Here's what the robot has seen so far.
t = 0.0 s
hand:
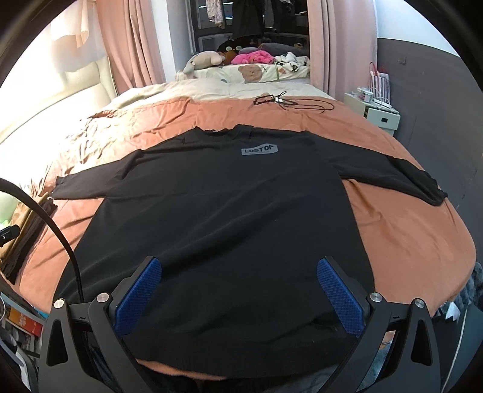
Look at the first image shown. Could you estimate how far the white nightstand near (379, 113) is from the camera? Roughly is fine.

111 centimetres

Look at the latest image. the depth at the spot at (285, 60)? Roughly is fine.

126 centimetres

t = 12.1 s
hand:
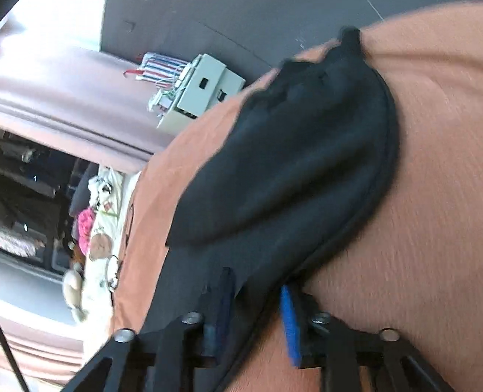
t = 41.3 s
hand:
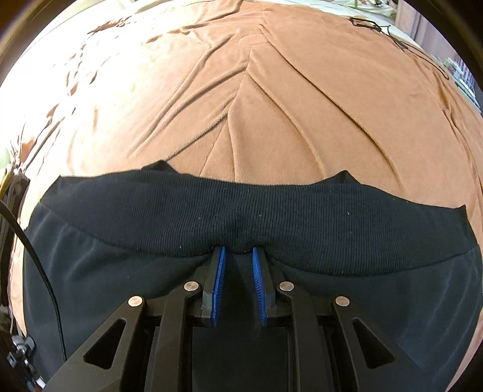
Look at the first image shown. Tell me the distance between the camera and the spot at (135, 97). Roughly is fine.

96 centimetres

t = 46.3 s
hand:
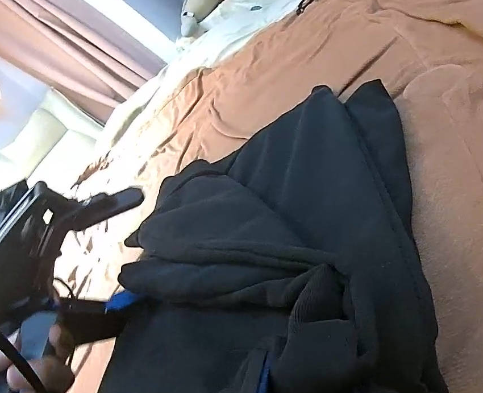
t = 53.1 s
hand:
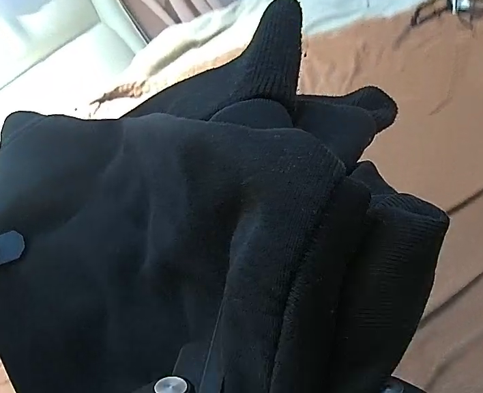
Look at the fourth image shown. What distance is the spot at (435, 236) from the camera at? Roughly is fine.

18 centimetres

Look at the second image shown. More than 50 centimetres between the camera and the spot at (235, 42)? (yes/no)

yes

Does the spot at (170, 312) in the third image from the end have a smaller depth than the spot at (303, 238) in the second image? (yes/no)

yes

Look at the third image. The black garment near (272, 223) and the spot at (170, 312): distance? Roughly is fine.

8 centimetres

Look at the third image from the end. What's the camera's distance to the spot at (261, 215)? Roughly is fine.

12 centimetres

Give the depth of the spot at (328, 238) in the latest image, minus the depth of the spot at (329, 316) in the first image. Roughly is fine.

-11 centimetres

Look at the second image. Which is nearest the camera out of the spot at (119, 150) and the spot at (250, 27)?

the spot at (250, 27)

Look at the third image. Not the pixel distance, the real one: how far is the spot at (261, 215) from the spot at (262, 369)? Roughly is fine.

10 centimetres

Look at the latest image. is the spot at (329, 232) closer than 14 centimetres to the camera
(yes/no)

yes

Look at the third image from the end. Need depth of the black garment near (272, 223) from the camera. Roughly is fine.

12 centimetres

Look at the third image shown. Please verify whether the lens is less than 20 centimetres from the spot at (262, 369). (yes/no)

yes

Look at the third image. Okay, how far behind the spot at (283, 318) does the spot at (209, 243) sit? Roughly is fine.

5 centimetres

